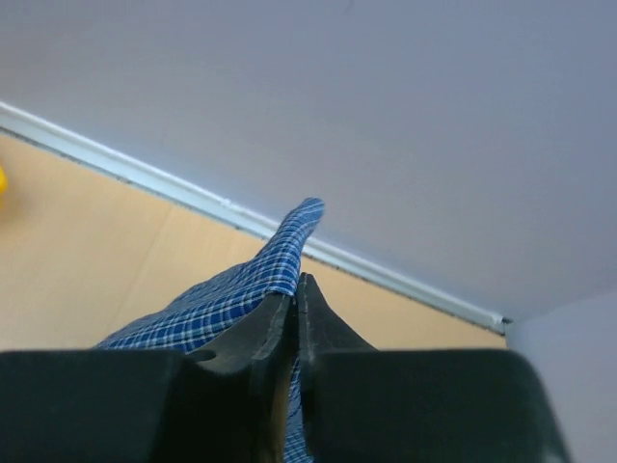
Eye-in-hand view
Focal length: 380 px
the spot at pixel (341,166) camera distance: 45.0 cm
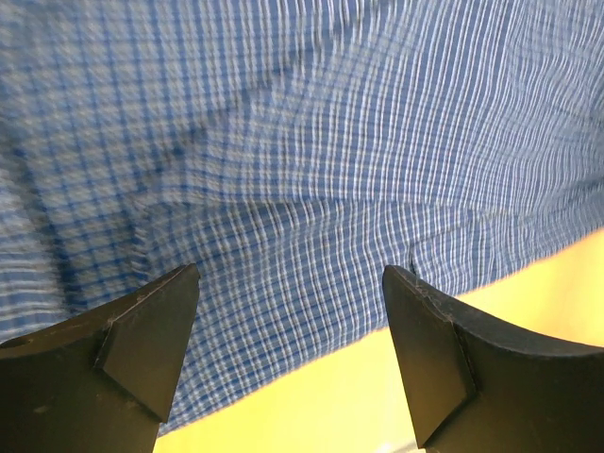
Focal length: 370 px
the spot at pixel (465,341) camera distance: 7.4 cm
